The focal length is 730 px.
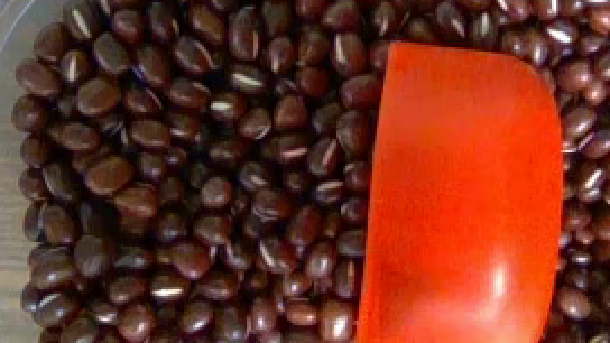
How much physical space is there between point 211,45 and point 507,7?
52mm

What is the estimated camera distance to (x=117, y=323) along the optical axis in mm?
130

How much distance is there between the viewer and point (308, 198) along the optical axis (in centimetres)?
12.6

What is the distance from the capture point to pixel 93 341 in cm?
13.1

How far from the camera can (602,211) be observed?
132mm

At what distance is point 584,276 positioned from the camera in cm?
13.3

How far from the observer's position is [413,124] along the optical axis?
10.8 cm

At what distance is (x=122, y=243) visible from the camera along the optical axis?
132 millimetres

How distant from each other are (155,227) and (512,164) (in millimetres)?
63

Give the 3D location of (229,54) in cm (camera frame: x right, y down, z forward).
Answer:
(-1.3, -2.0, 12.7)

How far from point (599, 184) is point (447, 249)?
0.044m

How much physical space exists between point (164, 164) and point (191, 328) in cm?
2.9

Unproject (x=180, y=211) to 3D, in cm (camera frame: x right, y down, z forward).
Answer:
(-2.2, 0.7, 13.1)

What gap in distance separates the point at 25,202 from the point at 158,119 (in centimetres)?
2.8

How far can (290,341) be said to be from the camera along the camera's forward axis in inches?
5.07

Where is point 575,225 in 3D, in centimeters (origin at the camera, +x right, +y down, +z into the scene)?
(5.0, 1.0, 13.1)

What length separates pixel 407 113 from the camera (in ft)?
0.356
